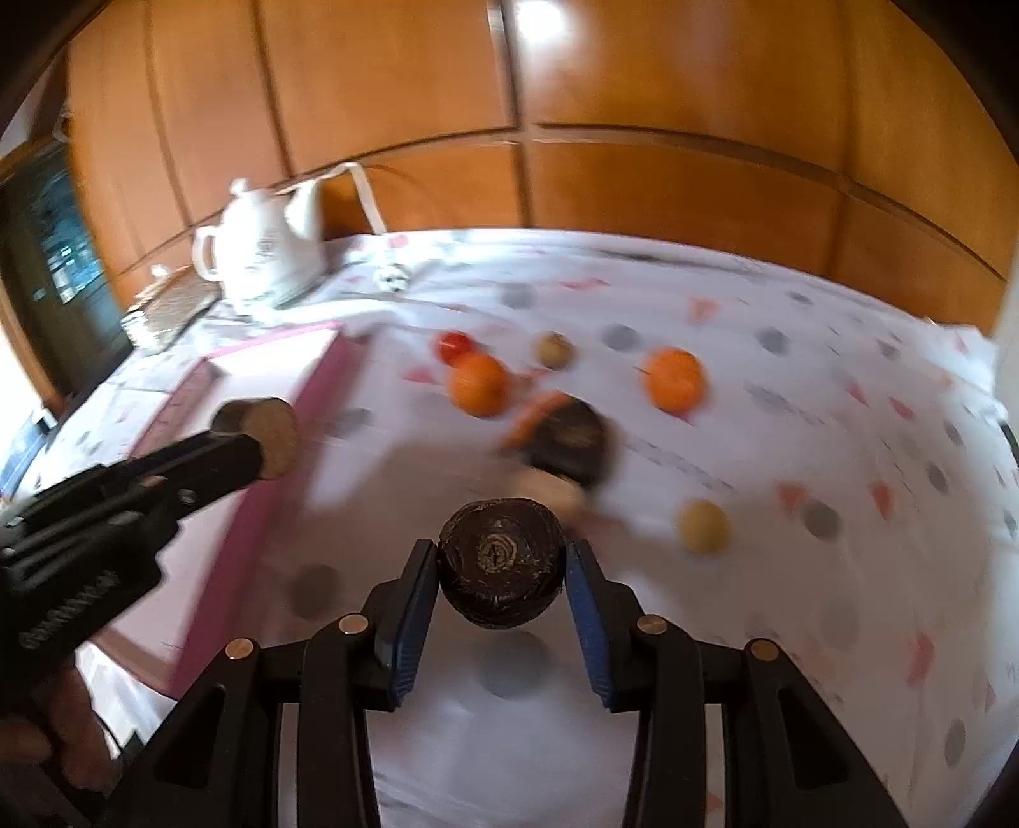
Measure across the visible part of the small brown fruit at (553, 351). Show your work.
Real span ≈ 2.8 cm
Opposite edges: (539, 338), (567, 365)
Apparent span = √((567 - 539)² + (365 - 338)²) = 39 px
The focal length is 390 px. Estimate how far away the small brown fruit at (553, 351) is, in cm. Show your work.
Depth = focal length · real span / apparent span = 390 · 2.8 / 39 = 28.0 cm
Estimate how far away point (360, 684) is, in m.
0.063
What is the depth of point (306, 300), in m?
0.442
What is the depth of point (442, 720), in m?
0.127
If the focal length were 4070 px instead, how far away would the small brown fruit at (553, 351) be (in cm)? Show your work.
Depth = focal length · real span / apparent span = 4070 · 2.8 / 39 = 292.2 cm
